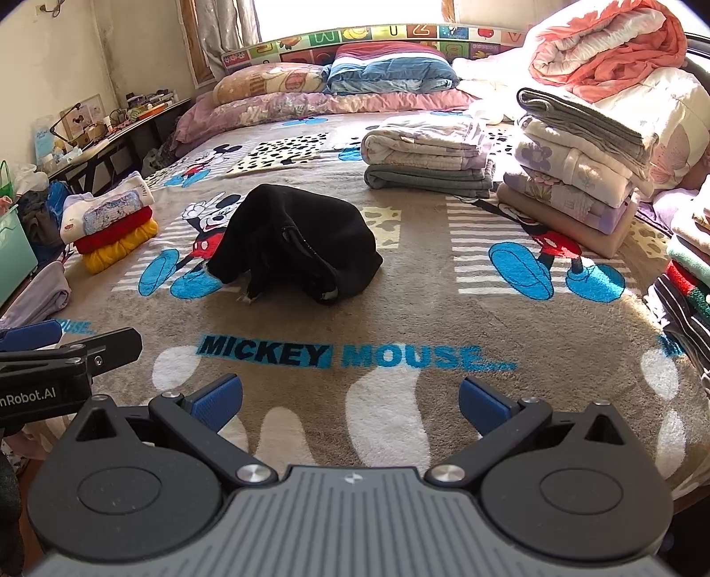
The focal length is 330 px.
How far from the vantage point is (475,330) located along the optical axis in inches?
13.38

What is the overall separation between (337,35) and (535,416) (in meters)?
1.795

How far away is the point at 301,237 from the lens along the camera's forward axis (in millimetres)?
303

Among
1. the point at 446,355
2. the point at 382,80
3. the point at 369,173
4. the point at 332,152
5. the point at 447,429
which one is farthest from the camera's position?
the point at 382,80

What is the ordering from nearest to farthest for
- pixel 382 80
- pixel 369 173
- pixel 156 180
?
pixel 369 173 → pixel 156 180 → pixel 382 80

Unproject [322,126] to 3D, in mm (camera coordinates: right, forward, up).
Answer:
(-126, 1040, 621)

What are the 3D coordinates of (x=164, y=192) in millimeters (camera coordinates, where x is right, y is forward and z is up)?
(-568, 807, 323)

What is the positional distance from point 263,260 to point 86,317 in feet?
1.257

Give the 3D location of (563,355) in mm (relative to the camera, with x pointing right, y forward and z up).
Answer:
(216, 296, -56)

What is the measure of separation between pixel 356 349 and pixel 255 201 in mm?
194

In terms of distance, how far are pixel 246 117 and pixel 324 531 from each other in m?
1.518

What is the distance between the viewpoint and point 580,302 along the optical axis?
343 millimetres

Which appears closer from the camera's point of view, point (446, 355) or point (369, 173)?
point (446, 355)

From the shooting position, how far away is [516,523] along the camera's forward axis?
0.040 m

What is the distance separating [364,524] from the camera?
1.77 inches

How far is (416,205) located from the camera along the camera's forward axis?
547 millimetres

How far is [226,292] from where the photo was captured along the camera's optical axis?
43.7cm

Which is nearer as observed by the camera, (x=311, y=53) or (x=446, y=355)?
(x=446, y=355)

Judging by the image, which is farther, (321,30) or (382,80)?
(321,30)

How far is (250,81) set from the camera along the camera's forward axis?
1.193 metres

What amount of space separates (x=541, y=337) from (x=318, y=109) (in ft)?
4.007

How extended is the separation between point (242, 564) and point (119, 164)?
248.5 cm

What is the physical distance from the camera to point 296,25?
122.3 cm
